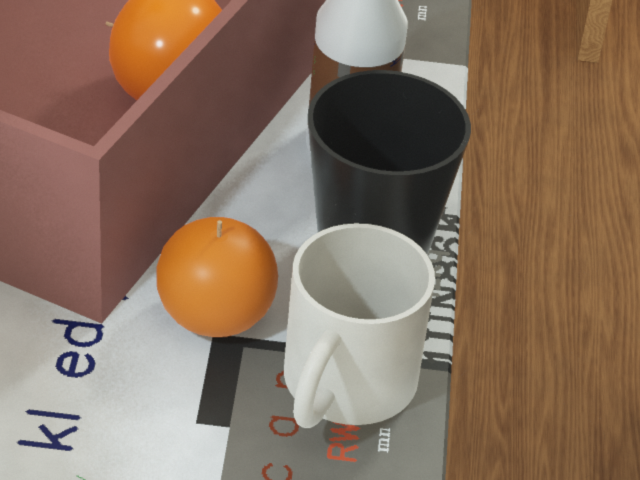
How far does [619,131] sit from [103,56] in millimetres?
1574

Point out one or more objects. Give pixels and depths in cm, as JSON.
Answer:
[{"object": "cup", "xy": [385, 139], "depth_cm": 102.5}]

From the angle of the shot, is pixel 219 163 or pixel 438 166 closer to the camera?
pixel 438 166

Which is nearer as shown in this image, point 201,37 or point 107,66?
point 201,37

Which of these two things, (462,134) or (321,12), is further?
(321,12)

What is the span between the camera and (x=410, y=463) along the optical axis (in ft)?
3.024

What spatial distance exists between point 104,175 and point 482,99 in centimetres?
177.5

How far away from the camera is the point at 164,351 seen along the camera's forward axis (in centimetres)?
96.7

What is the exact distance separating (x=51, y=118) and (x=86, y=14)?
0.111 m

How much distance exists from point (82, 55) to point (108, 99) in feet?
0.158

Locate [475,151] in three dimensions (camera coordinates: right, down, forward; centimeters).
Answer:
(22.5, -12.8, 255.1)

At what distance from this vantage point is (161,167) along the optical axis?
0.976 m

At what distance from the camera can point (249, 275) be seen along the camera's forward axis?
0.941m

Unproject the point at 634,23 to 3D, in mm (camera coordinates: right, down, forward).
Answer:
(500, -344, 2810)

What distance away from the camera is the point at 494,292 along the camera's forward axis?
234.2cm

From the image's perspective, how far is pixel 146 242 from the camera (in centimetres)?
99.6

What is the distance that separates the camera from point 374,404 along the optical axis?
92.9cm

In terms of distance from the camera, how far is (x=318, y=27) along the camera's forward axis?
1036mm
